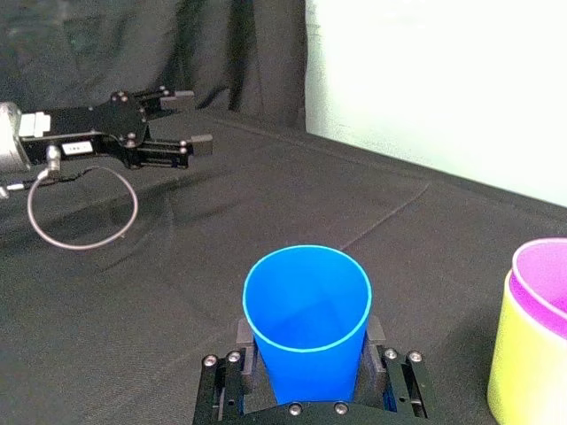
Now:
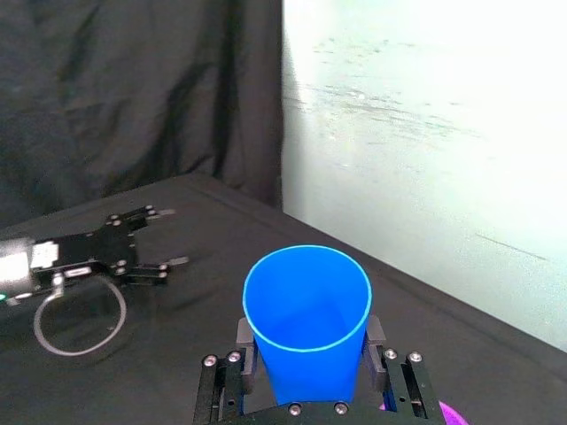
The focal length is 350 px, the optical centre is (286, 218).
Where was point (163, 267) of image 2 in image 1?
[183, 143]
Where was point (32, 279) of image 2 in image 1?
[20, 152]
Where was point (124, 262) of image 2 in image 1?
[134, 135]
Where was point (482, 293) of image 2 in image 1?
hidden
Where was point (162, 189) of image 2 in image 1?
[173, 120]
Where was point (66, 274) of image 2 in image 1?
[63, 149]
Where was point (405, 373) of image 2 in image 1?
on the gripper
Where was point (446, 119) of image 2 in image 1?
[502, 18]
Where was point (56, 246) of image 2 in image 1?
[49, 117]
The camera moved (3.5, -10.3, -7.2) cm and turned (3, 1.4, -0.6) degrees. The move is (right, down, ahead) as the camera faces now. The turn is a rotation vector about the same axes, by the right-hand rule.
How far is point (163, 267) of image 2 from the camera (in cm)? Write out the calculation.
Same point in image 1: (183, 143)
Lens distortion: small
With the camera's turn undone = (183, 143) rotated by (-3, -1.4, 0.6) degrees = (175, 160)
Parallax in y = 160 − 267 = -107 px
Pixels from centre = 160 − 218 = -58 px
Depth = (focal length × move down − pixels from centre × move ahead) ÷ parallax = (350 × (-10.3) − (-58) × (-7.2)) ÷ (-107) = (-3605 − 417.6) ÷ (-107) = -4022.6 ÷ (-107) = 37.6 cm
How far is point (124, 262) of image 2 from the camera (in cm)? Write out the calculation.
Same point in image 1: (134, 135)
Lens distortion: small
With the camera's turn undone = (134, 135) rotated by (-3, -1.4, 0.6) degrees = (126, 152)
Parallax in y = 152 − 262 = -110 px
Pixels from centre = 152 − 218 = -66 px
Depth = (focal length × move down − pixels from centre × move ahead) ÷ parallax = (350 × (-10.3) − (-66) × (-7.2)) ÷ (-110) = (-3605 − 475.2) ÷ (-110) = -4080.2 ÷ (-110) = 37.1 cm
